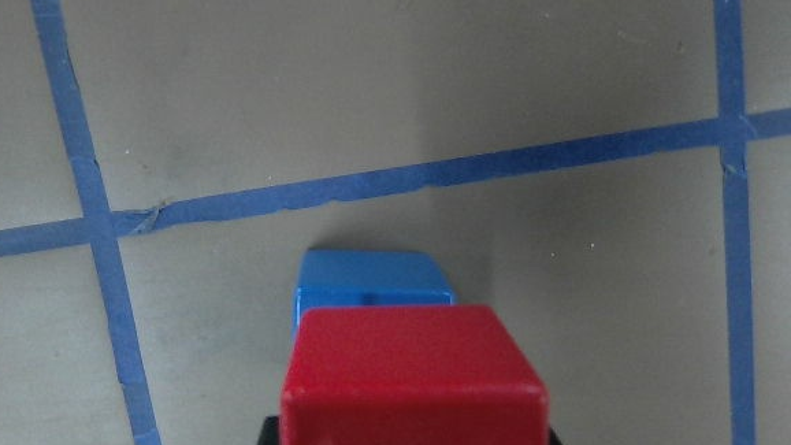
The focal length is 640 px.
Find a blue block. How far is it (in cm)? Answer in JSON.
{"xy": [335, 280], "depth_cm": 20.1}
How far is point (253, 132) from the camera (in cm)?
23.0
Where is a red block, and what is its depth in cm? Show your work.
Location: (415, 404)
Opposite edges: (281, 426), (546, 426)
Span in the image = 546 - 281 = 265 px
True span: about 4.9 cm
Depth = focal length * true span / span in the image = 640 * 4.9 / 265 = 11.8 cm
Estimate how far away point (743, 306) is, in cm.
24.7
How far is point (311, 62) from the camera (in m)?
0.23
